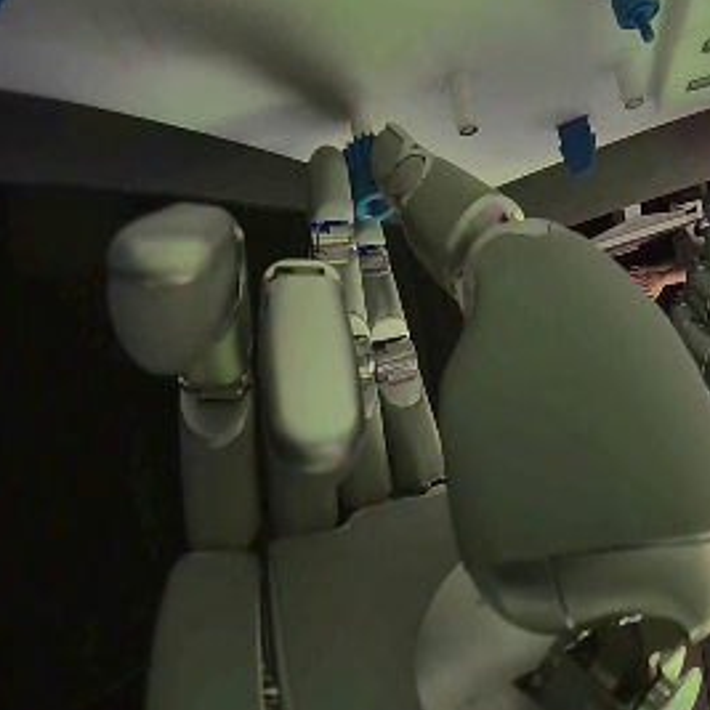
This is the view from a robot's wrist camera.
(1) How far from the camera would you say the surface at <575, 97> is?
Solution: ~12.3 cm
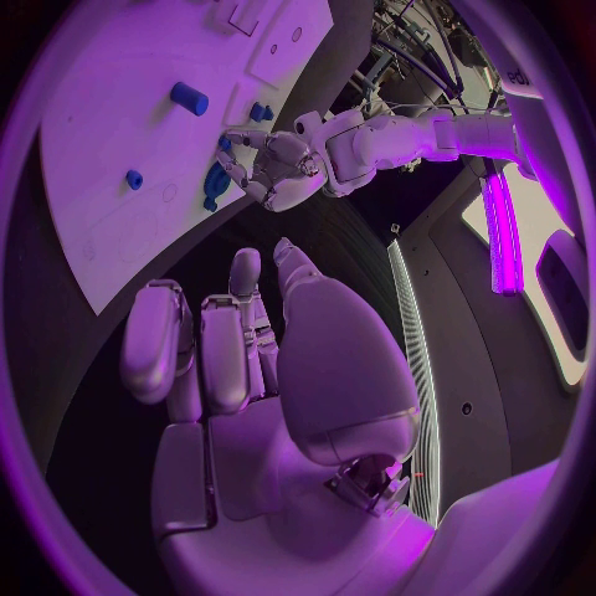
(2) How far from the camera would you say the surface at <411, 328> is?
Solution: ~147.6 cm
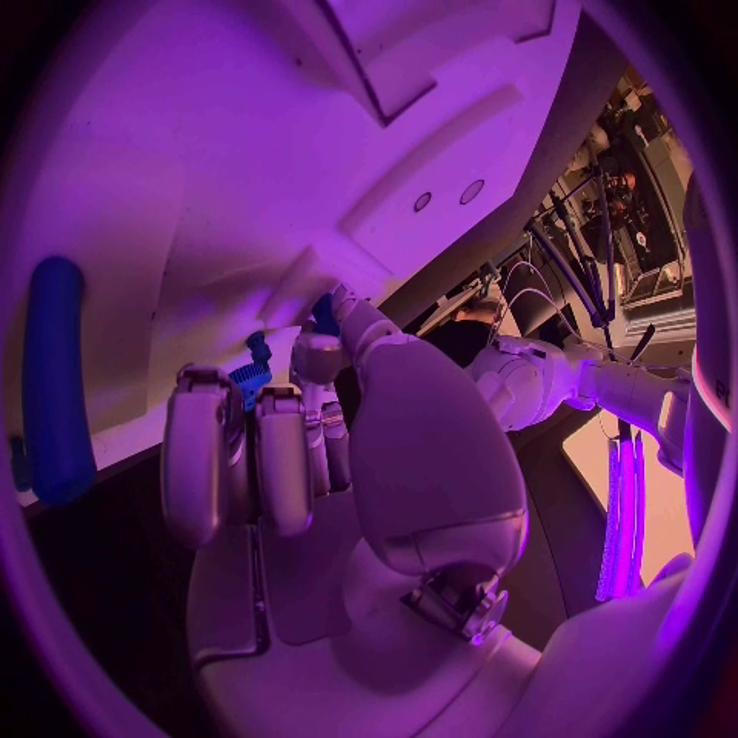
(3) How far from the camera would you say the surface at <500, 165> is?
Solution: ~9.6 cm
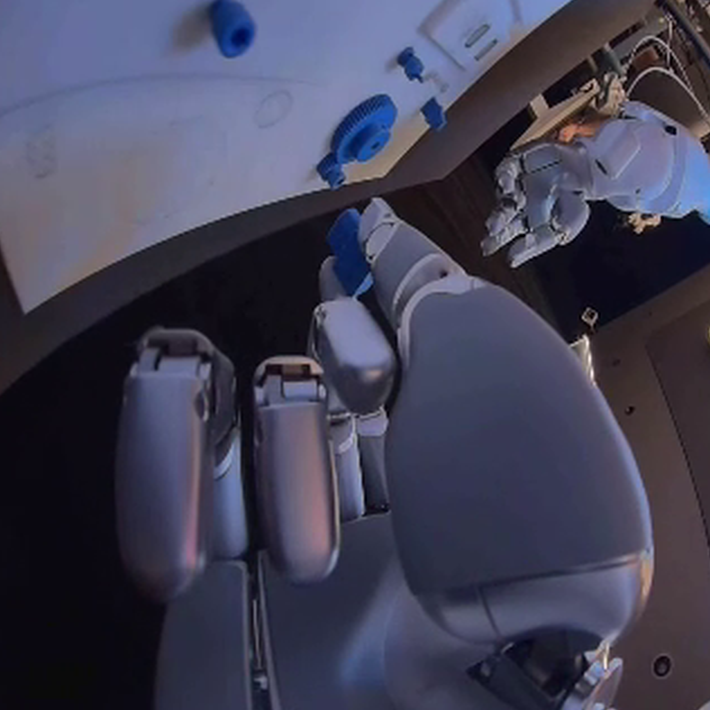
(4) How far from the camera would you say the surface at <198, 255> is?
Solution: ~24.1 cm
